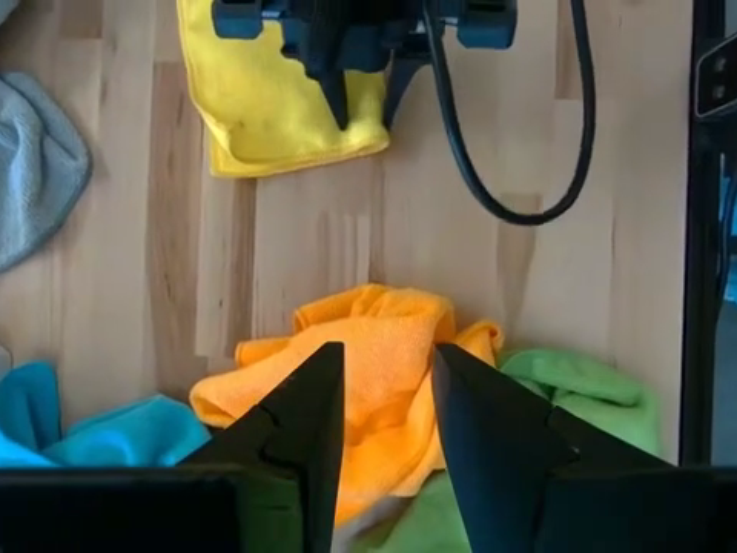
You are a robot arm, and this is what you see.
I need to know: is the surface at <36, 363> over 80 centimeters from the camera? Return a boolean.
false
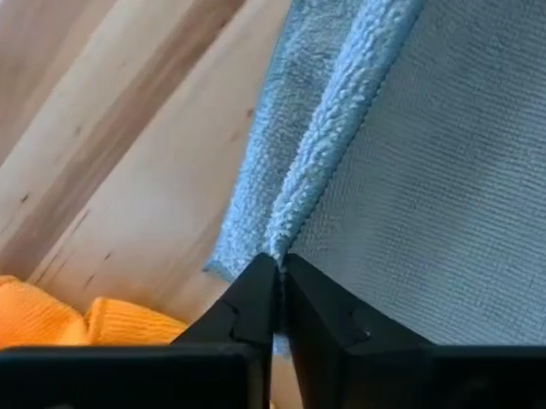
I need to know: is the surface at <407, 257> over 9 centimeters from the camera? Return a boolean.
true
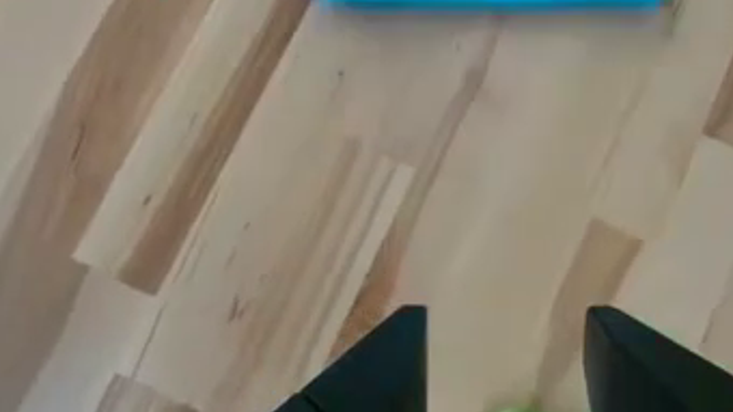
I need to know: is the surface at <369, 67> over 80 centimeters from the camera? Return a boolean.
false
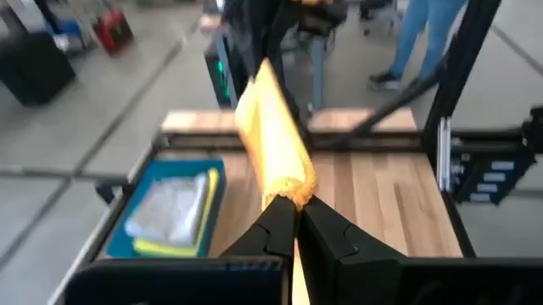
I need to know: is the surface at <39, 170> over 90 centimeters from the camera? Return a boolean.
true
